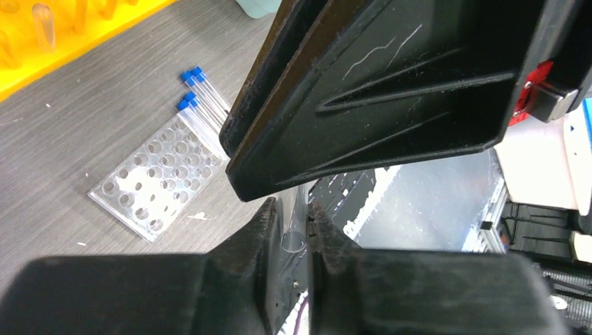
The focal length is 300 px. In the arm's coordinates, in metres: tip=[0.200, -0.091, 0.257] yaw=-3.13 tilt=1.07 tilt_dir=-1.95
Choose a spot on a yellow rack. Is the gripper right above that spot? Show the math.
Yellow rack: pixel (52, 29)
Going straight down, the gripper lands at: (171, 197)
Offset right in the picture ≈ -0.110 m
Offset up in the picture ≈ 0.137 m
Picture right, in the arm's axes = (cos(yaw), sin(yaw)) = (cos(-3.13), sin(-3.13)) = (-1.000, -0.012)
Picture up, in the arm's axes = (-sin(yaw), cos(yaw)) = (0.012, -1.000)
Move = offset right × picture right + offset up × picture up = -0.110 × (-1.000, -0.012) + 0.137 × (0.012, -1.000) = (0.112, -0.136) m
New position = tip + move = (0.200, -0.091) + (0.112, -0.136) = (0.312, -0.227) m
Distance to move = √(0.112² + (-0.136)²) = 0.176 m
Lined up (within 0.02 m)? 0.176 ≥ 0.02, so no
